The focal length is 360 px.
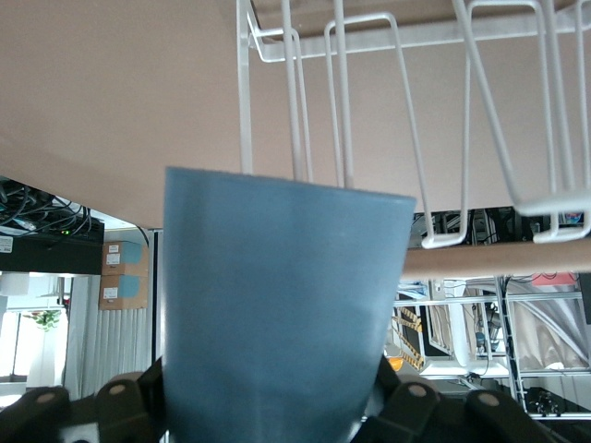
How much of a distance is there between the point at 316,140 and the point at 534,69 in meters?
0.22

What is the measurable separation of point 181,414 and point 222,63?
25.4 centimetres

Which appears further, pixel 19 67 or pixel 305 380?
pixel 19 67

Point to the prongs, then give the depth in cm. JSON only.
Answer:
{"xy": [343, 101], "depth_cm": 32.2}

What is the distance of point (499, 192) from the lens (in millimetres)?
685

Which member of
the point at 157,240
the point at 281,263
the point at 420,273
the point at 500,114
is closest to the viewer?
the point at 281,263

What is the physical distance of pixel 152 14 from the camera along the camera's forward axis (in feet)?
0.75

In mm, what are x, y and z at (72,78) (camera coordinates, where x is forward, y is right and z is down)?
(291, -185, -120)

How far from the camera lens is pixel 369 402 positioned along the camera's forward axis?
12.2 cm

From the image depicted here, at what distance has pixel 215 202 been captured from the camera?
0.281 ft

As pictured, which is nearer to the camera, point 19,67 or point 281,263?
point 281,263

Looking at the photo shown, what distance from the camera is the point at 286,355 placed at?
9.4cm

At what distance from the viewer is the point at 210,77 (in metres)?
0.30

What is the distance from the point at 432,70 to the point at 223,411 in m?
0.30

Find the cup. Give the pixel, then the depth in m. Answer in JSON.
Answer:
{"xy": [277, 305], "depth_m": 0.091}

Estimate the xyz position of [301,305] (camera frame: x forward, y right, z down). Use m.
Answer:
(0.091, 0.001, 0.020)

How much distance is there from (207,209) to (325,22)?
20.9cm

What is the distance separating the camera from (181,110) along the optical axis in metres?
0.35

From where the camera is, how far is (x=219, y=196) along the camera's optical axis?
8.5 cm
